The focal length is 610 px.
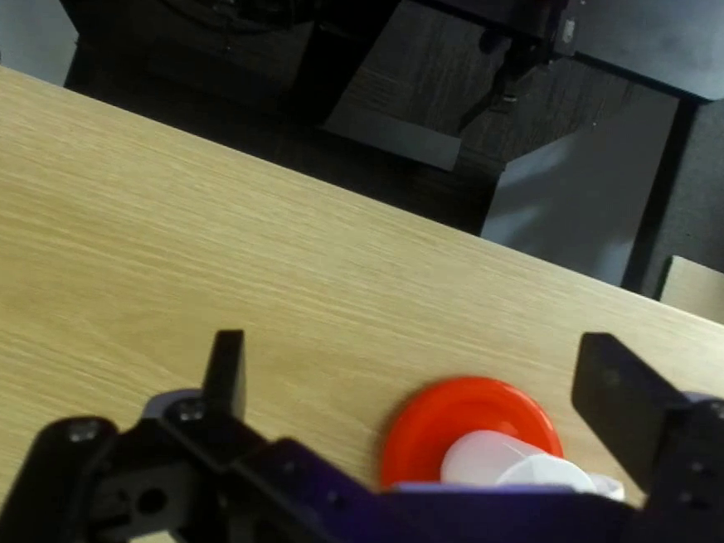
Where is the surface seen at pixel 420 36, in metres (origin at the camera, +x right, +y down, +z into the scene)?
(0.121, -0.494, 1.302)

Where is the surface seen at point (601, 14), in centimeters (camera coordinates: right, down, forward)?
(20.0, -21.6, 53.7)

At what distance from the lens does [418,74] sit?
1301 mm

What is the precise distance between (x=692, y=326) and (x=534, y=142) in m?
0.916

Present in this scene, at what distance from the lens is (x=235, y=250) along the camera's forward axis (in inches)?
16.95

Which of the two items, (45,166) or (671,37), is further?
(671,37)

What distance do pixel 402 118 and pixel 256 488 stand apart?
126.3 centimetres

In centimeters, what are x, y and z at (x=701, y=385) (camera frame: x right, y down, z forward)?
(26.1, 8.9, 50.0)

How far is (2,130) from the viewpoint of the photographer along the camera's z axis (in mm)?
402

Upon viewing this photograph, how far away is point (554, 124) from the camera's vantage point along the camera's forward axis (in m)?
1.360

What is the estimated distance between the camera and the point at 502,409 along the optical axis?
45.5cm

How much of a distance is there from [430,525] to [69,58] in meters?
1.253

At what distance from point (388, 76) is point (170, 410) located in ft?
4.125

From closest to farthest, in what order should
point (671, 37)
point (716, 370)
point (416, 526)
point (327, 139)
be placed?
point (416, 526) → point (716, 370) → point (671, 37) → point (327, 139)

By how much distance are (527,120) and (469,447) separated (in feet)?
3.473

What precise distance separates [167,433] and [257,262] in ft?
1.084

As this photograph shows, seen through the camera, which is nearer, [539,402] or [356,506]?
[356,506]

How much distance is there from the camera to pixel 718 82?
0.556 meters

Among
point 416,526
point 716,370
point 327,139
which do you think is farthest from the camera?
point 327,139

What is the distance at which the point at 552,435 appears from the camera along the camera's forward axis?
1.509ft

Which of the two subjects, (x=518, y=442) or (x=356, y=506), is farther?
(x=518, y=442)

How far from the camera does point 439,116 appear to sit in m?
1.309

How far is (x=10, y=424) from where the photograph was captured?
0.394m
